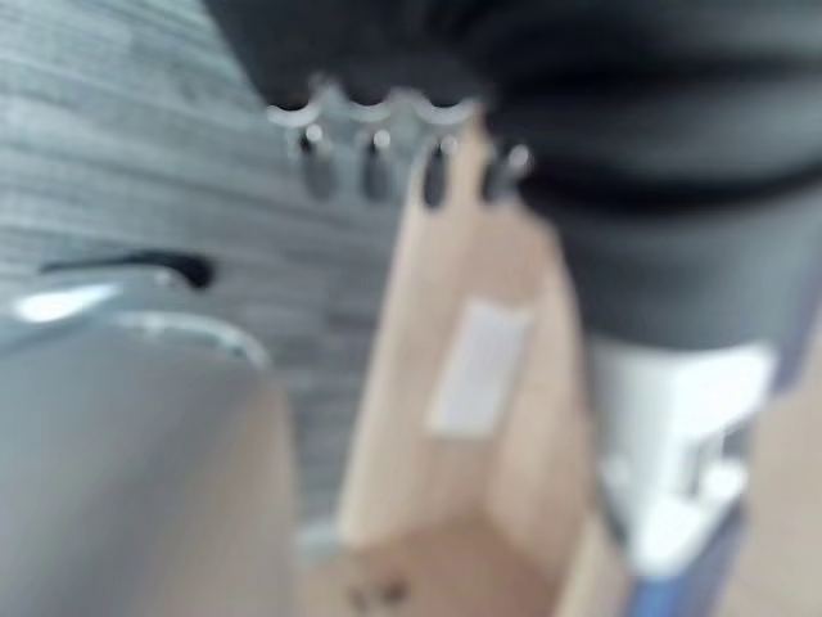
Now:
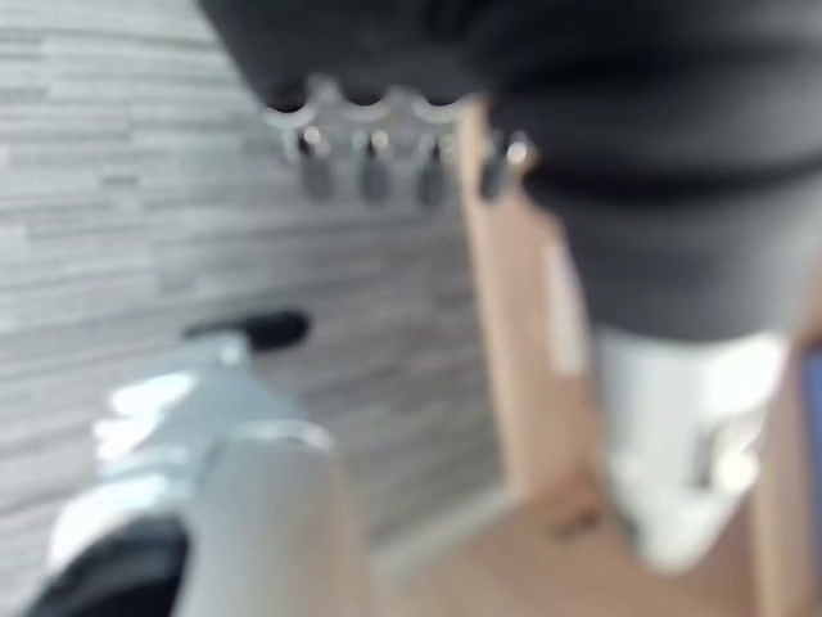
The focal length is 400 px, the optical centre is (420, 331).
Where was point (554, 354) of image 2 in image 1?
[434, 411]
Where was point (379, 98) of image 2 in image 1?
on the gripper
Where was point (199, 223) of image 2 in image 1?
[37, 119]
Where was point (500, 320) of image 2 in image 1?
[391, 360]
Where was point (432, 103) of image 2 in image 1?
on the gripper
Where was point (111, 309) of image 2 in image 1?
out of view
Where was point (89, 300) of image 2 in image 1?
out of view
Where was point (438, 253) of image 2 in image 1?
[351, 266]
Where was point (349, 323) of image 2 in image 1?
[210, 308]
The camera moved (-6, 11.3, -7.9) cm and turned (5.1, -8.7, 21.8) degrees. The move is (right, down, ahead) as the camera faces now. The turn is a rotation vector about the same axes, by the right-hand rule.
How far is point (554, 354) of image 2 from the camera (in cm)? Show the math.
In image 1: (434, 411)
Lens distortion: small
Corrected for the turn = (434, 411) rotated by (-5.1, 8.7, -21.8) degrees = (532, 427)
Disparity in y = 427 - 354 = 73 px
Pixels from centre = 427 - 331 = 96 px
Depth = (focal length * move down - pixels from centre * move ahead) / disparity = (400 * 11.3 - 96 * (-7.9)) / 73 = (4520 - (-758.4)) / 73 = 5278.4 / 73 = 72.3 cm
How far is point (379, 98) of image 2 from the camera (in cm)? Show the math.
In image 1: it moves with the camera, so can't triangulate
Depth: about 10.5 cm
